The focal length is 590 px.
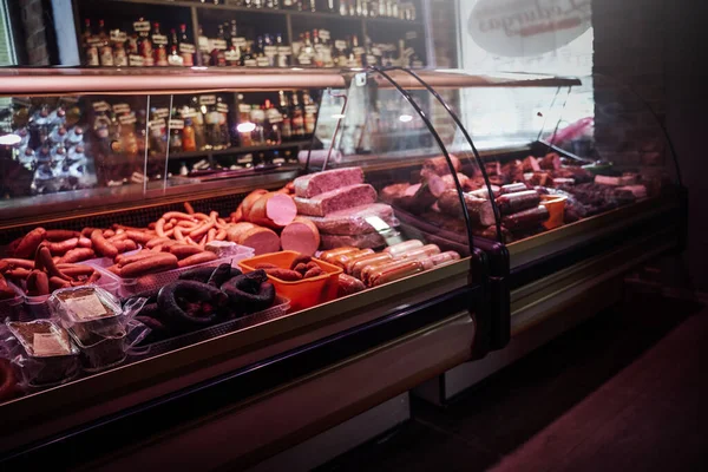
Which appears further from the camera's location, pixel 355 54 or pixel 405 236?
pixel 355 54

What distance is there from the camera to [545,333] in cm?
366

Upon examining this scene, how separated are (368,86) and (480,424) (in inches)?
75.7

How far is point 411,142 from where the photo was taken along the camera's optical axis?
3.81 meters

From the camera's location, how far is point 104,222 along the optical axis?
2.65 m

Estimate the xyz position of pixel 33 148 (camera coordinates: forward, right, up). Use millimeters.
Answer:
(3016, -1646, 452)

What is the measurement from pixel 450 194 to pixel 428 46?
4.98 m

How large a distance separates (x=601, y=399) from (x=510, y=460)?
32.1 inches

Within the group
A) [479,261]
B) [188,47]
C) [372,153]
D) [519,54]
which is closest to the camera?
[479,261]

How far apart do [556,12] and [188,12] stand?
11.9ft

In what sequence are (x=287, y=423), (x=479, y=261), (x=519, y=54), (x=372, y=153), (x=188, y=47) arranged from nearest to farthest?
(x=287, y=423), (x=479, y=261), (x=372, y=153), (x=188, y=47), (x=519, y=54)

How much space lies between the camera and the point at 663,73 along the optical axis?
454 centimetres

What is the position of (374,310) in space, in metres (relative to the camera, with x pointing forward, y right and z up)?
(2.32, 0.08, -0.30)

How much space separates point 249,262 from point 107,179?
3.56 ft

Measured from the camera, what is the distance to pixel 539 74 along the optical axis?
4.10 metres

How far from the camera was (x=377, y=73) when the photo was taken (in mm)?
3166

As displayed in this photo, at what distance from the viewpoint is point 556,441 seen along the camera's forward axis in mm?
2785

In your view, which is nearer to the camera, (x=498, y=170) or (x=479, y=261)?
(x=479, y=261)

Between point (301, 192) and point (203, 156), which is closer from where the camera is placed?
point (301, 192)

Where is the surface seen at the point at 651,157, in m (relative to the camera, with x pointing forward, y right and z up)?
(4.59, 2.33, 0.61)

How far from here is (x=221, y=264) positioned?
214cm

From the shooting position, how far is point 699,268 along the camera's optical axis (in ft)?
15.2

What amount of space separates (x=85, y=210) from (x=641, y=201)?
340cm
